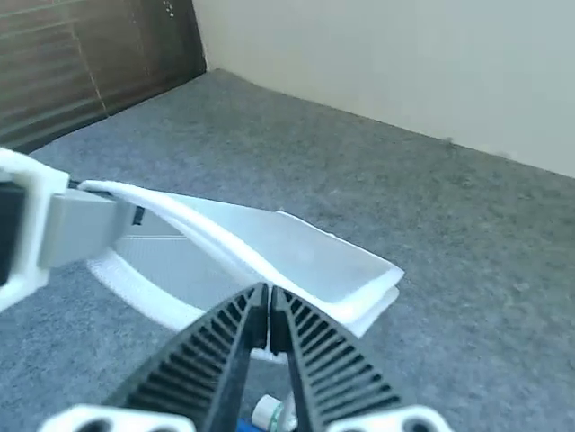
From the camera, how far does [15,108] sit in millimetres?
576

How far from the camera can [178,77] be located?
0.728 metres

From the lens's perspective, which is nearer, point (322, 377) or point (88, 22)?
point (322, 377)

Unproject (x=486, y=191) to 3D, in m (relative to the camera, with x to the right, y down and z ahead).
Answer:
(0.189, -0.025, 0.407)

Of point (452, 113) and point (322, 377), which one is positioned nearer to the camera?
point (322, 377)

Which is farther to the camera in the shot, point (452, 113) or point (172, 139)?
point (172, 139)

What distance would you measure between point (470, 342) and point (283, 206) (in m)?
0.215

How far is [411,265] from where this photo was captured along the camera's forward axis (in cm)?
34.7

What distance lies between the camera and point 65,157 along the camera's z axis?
0.541 meters

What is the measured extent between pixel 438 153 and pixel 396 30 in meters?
0.145

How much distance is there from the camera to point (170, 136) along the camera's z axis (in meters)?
0.557

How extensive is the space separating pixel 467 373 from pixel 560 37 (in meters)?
0.297

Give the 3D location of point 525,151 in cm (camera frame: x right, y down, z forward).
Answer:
(24.0, -6.8, 43.0)

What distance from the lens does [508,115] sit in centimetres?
42.1

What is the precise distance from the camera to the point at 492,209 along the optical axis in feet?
1.271

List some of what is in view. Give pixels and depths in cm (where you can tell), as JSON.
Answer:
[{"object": "pale wall", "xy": [403, 62], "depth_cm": 46.8}, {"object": "pouch", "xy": [296, 257]}]

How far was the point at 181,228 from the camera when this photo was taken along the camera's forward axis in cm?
15.6
